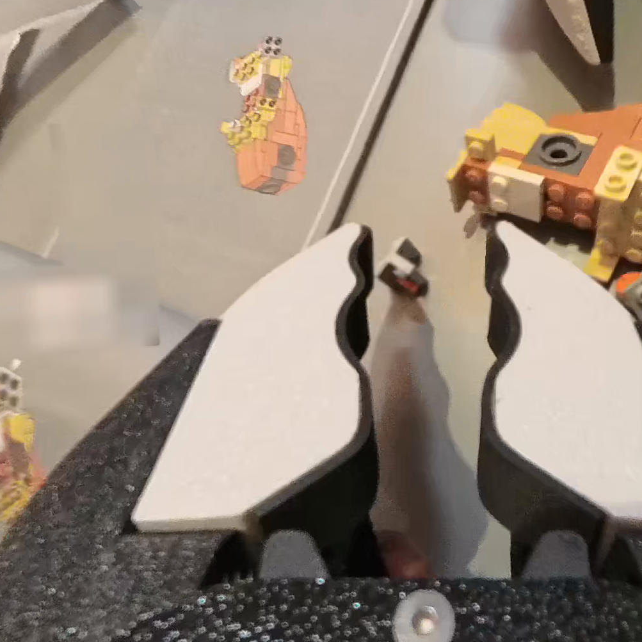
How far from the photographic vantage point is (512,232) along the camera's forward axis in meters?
0.111

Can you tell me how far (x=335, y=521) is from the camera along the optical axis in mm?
77

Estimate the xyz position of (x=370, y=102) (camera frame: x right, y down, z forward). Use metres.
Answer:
(0.020, -0.083, 0.187)

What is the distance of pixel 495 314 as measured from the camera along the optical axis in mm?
97

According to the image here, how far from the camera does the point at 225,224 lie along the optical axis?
0.206 meters

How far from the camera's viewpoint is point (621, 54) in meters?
0.149

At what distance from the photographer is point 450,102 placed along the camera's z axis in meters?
0.175

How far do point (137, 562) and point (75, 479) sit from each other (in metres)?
0.016

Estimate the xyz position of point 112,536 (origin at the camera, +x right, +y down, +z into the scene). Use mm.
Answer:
(-22, 24, 69)

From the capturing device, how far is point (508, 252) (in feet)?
0.346

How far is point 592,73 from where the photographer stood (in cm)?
15.2

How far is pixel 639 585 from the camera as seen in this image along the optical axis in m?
0.054

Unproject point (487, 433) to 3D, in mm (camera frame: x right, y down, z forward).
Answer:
(24, 15, 71)
